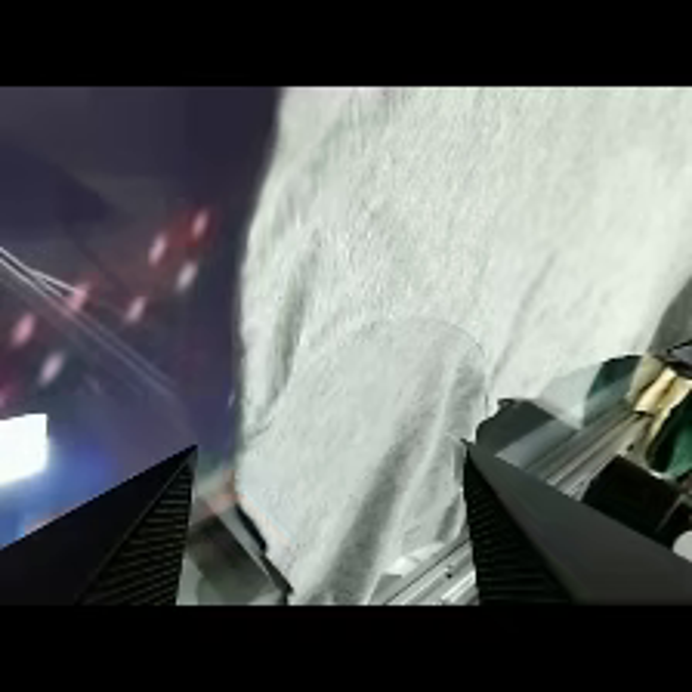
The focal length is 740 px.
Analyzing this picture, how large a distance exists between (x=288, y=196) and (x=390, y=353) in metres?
0.104

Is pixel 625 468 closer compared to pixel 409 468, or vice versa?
pixel 409 468

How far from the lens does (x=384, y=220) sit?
23.2 cm

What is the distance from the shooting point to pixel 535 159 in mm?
294

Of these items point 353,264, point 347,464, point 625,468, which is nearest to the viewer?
point 353,264

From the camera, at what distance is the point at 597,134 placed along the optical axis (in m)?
0.329

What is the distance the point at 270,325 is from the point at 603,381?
48.8 cm

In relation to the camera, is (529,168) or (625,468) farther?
(625,468)

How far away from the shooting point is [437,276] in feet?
0.917

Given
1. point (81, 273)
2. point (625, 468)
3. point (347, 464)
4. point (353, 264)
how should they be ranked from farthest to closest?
point (625, 468), point (347, 464), point (353, 264), point (81, 273)

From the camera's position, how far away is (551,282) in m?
0.382

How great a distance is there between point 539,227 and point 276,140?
18.7 cm

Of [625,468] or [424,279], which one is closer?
[424,279]

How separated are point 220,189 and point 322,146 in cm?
3.4

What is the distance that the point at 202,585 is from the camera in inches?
10.49

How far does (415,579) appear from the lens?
48.8 cm

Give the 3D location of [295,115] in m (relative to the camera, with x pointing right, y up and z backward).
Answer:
(-0.007, 0.058, -0.179)

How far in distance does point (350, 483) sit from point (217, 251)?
6.29 inches

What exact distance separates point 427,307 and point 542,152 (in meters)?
0.078

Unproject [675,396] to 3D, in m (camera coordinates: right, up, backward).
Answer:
(0.413, -0.046, -0.869)

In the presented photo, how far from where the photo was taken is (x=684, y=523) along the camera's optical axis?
71.5 centimetres

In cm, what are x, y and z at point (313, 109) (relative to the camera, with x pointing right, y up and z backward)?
(-0.2, 6.1, -18.3)

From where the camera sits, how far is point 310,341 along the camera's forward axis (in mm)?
235
